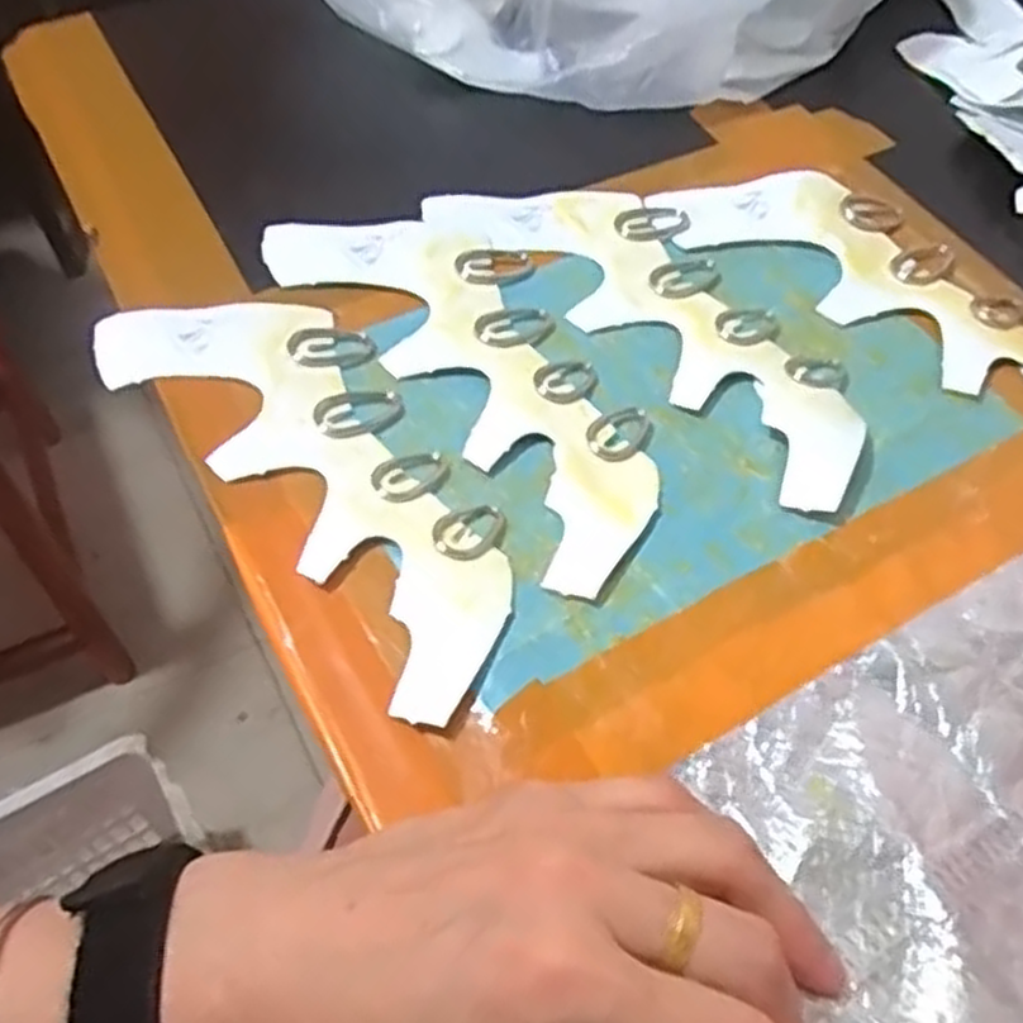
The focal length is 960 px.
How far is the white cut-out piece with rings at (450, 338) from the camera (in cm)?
37.1
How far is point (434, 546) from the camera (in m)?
0.336
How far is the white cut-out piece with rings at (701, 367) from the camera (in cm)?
39.0
